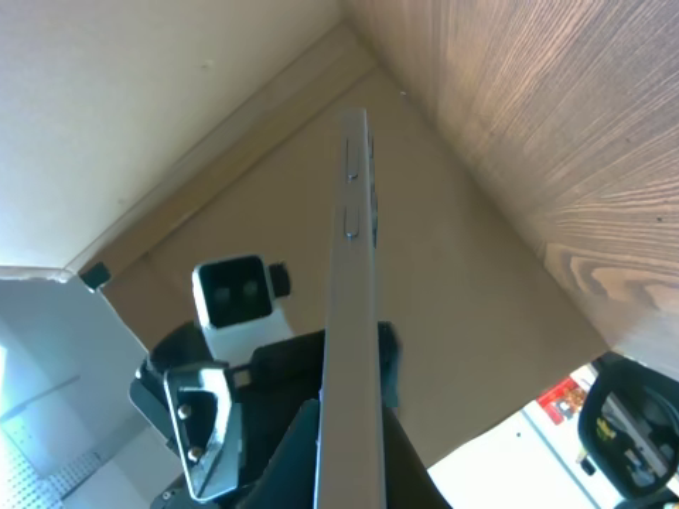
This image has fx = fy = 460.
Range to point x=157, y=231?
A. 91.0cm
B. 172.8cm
A

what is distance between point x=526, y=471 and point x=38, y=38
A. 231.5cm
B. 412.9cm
A

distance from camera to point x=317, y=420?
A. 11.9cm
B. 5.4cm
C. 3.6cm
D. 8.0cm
D

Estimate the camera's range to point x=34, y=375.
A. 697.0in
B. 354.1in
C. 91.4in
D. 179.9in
C

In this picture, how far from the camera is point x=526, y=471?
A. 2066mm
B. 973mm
A

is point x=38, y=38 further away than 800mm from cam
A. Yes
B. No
B

